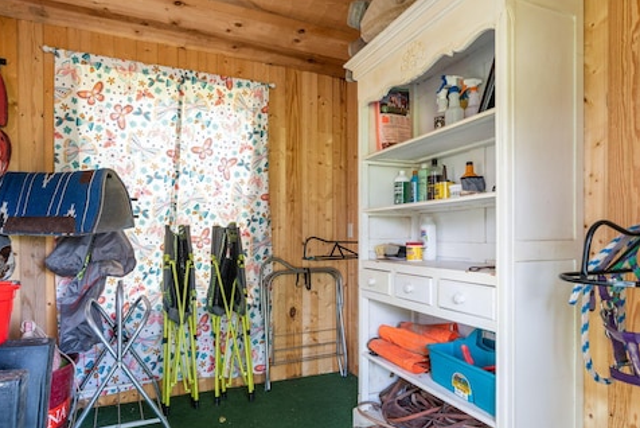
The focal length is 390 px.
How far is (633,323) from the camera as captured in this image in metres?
1.32

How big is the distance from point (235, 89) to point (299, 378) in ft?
7.47

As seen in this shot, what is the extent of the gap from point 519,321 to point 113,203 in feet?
6.44

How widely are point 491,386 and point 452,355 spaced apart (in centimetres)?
32

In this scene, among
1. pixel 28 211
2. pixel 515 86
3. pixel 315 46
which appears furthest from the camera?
pixel 315 46

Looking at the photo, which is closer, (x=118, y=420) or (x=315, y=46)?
(x=118, y=420)

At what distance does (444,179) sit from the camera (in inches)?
80.4

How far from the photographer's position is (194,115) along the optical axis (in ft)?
9.14

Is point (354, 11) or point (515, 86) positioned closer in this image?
point (515, 86)

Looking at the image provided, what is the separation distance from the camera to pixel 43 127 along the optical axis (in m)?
2.45

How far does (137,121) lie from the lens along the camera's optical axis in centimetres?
263

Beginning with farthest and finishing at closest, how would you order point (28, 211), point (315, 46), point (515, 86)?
1. point (315, 46)
2. point (28, 211)
3. point (515, 86)

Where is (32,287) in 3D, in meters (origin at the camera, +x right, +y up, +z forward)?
(-1.79, -0.46, 2.35)

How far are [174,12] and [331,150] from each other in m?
1.45

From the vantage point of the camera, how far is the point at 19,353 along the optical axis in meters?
1.49

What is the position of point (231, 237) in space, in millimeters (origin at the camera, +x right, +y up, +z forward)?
(-586, -163, 2547)

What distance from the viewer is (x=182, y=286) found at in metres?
2.43

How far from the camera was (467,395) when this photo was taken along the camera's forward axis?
1.58m

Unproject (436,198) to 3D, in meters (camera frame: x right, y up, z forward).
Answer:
(0.57, 0.07, 1.91)

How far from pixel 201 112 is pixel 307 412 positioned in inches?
85.9

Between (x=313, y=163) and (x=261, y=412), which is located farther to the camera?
(x=313, y=163)

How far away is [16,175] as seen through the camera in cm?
208

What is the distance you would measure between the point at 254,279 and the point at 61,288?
1251 mm
